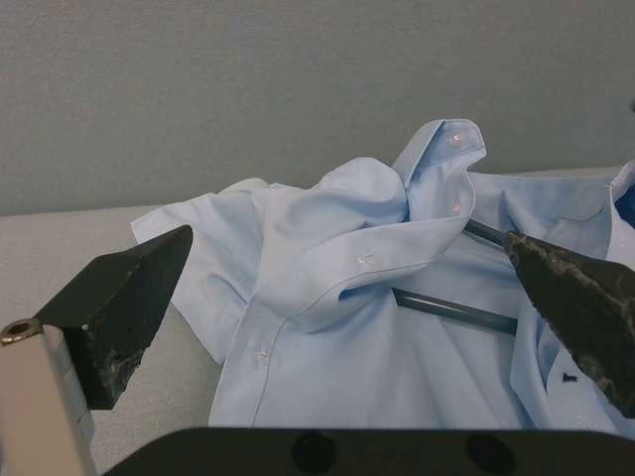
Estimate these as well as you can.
**How far away does point (119,296) sit from the point where this was shot? No need to be exact. Tell me briefly.**
Point (119,296) sits about 3 inches away.

**How far away does point (109,307) sit from the point where this was shot? No need to be exact. Tell me briefly.**
Point (109,307) sits about 3 inches away.

**How far away does point (72,292) sit from the point where this was shot? No need to be exact. Tell me briefly.**
Point (72,292) sits about 3 inches away.

**How far away does point (126,266) sit from the point where this was shot? No need to be exact. Tell me briefly.**
Point (126,266) sits about 4 inches away.

